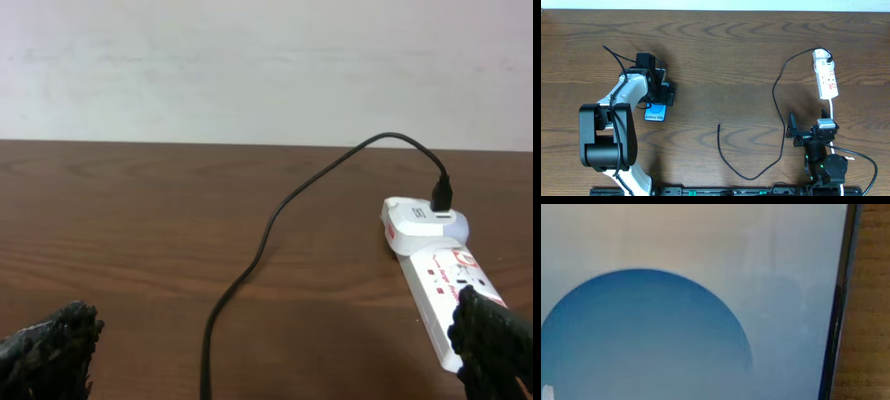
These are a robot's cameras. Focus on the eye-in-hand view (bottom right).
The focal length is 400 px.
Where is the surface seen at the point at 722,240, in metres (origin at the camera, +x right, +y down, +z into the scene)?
(0.001, -0.012, 0.077)

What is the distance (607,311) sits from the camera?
0.078 m

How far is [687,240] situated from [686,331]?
0.061 feet

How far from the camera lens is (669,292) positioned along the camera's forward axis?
7.9 centimetres

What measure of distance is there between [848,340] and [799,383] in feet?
0.047

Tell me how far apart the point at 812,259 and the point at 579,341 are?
0.049 metres

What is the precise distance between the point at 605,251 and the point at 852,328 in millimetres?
55

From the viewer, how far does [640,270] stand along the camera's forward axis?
0.252ft

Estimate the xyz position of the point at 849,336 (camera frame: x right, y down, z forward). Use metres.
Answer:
(0.029, 0.008, 0.091)

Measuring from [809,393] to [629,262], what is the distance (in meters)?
0.048

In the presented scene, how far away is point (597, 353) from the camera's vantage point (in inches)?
3.18

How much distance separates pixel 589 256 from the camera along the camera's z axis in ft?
0.246

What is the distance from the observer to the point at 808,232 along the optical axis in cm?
7.9

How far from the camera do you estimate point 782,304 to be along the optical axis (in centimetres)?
8.3

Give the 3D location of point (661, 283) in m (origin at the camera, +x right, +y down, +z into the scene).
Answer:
(-0.011, -0.004, 0.078)

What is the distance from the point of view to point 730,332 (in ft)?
0.273

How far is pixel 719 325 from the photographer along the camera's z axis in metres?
0.082
